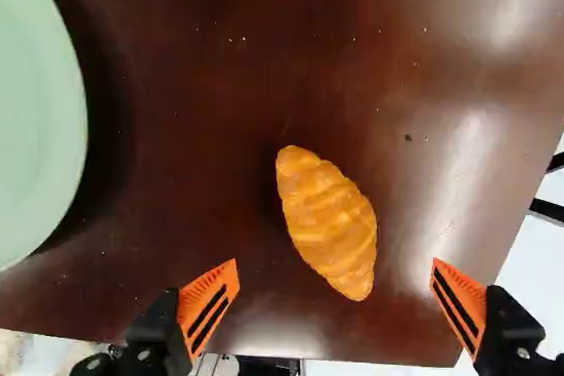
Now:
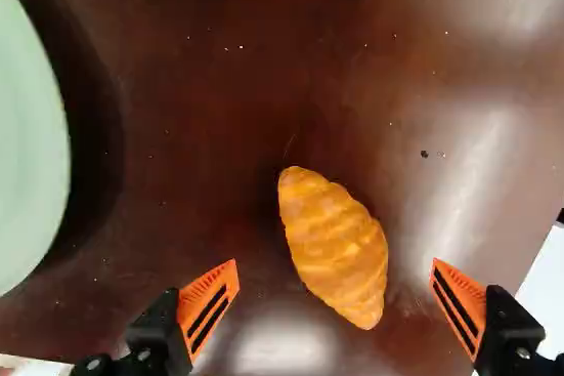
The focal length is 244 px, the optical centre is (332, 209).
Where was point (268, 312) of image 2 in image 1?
[266, 288]
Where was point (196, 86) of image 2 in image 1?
[202, 73]
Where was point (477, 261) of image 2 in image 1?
[460, 241]
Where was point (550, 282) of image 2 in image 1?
[541, 283]
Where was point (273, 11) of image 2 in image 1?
[273, 9]
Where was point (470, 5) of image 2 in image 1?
[445, 6]
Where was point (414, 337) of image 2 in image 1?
[403, 315]
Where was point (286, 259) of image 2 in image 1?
[282, 234]
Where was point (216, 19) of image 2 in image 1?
[222, 15]
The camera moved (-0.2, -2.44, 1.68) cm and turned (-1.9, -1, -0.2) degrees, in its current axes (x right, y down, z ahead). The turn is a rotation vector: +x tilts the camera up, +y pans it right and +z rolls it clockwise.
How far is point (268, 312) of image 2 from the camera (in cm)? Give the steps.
Match in image 1: (266, 288)
Lens distortion: small
Corrected for the turn = (266, 288) rotated by (1.9, 1, 0.2) degrees = (271, 279)
Parallax in y = 279 - 312 = -33 px
Pixels from centre = 279 - 209 = 70 px
Depth = (focal length * move down - pixels from centre * move ahead) / parallax = (244 * (-2.44) - 70 * 1.68) / (-33) = (-595.36 - 117.6) / (-33) = -712.96 / (-33) = 21.6 cm
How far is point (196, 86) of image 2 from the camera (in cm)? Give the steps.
Match in image 1: (202, 73)
Lens distortion: small
Corrected for the turn = (202, 73) rotated by (1.9, 1, 0.2) degrees = (205, 63)
Parallax in y = 63 - 86 = -23 px
Pixels from centre = 63 - 209 = -146 px
Depth = (focal length * move down - pixels from centre * move ahead) / parallax = (244 * (-2.44) - (-146) * 1.68) / (-23) = (-595.36 - (-245.28)) / (-23) = -350.08 / (-23) = 15.2 cm
